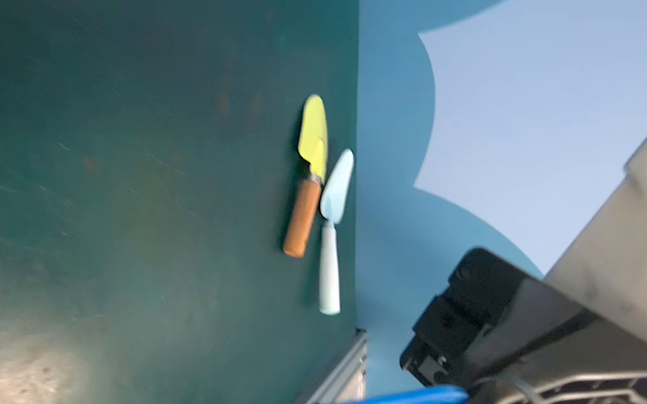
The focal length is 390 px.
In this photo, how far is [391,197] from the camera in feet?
2.146

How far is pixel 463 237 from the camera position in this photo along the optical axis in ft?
2.067

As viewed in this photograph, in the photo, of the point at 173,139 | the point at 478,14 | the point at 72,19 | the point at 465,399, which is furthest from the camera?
the point at 478,14

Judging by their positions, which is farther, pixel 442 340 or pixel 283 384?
pixel 283 384

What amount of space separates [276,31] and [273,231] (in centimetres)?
18.1

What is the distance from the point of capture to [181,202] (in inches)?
10.68

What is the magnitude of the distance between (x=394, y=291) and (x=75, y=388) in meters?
0.543

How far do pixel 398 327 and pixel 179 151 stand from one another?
52.7 centimetres

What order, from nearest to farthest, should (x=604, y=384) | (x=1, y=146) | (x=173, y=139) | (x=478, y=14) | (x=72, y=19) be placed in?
(x=604, y=384) < (x=1, y=146) < (x=72, y=19) < (x=173, y=139) < (x=478, y=14)

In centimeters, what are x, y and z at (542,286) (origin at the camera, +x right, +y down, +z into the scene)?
(8.2, 3.1, 16.3)

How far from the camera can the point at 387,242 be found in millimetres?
665

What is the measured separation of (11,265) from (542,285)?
234mm

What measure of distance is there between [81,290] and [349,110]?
1.472 feet

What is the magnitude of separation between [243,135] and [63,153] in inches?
6.56

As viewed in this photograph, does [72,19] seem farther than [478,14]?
No

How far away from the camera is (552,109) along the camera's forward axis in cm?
57.5

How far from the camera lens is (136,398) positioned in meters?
0.237

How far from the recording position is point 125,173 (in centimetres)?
22.5

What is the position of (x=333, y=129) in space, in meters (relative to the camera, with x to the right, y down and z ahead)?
(0.008, -0.086, 0.526)

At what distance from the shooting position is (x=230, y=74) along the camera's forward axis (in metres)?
0.319

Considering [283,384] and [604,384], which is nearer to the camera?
[604,384]

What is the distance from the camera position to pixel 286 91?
40.5 cm

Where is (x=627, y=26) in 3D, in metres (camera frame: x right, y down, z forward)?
(0.347, -0.190, 0.541)
